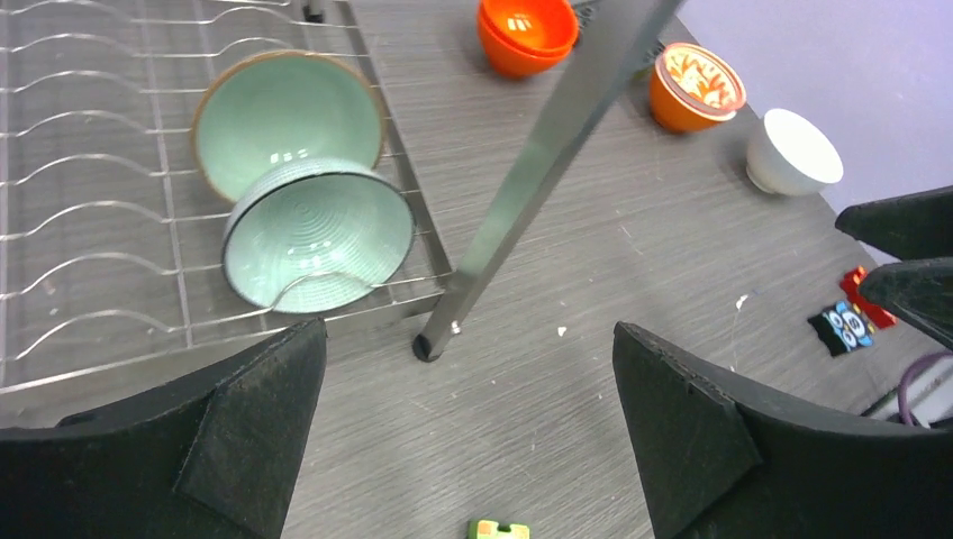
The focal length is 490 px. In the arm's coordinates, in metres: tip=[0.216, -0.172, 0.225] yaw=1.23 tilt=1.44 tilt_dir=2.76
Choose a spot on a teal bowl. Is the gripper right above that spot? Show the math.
Teal bowl: at (289, 109)
Spot straight below the gripper: (366, 462)
Offset right in the picture ~ -0.089 m
Offset up in the picture ~ 0.190 m
Picture right, in the arm's axes = (cos(yaw), sin(yaw)) = (cos(1.23), sin(1.23)) = (0.334, 0.942)
Picture up, in the arm's axes = (-sin(yaw), cos(yaw)) = (-0.942, 0.334)
Move = offset right * picture right + offset up * picture up = -0.089 * (0.334, 0.942) + 0.190 * (-0.942, 0.334) = (-0.209, -0.020) m
Target = tip + move = (0.216, -0.172) + (-0.209, -0.020) = (0.007, -0.192) m
Distance to move = sqrt((-0.209)**2 + (-0.020)**2) = 0.210 m
Lined up (within 0.02 m)? 0.210 >= 0.02, so no
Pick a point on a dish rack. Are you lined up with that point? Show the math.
Dish rack: at (117, 297)
Spot straight below the gripper: (366, 462)
Offset right in the picture ~ -0.176 m
Offset up in the picture ~ 0.092 m
Picture right, in the arm's axes = (cos(yaw), sin(yaw)) = (cos(1.23), sin(1.23)) = (0.334, 0.942)
Picture up, in the arm's axes = (-sin(yaw), cos(yaw)) = (-0.942, 0.334)
Move = offset right * picture right + offset up * picture up = -0.176 * (0.334, 0.942) + 0.092 * (-0.942, 0.334) = (-0.145, -0.135) m
Target = tip + move = (0.216, -0.172) + (-0.145, -0.135) = (0.071, -0.307) m
Distance to move = sqrt((-0.145)**2 + (-0.135)**2) = 0.198 m
Lined up (within 0.02 m)? 0.198 >= 0.02, so no
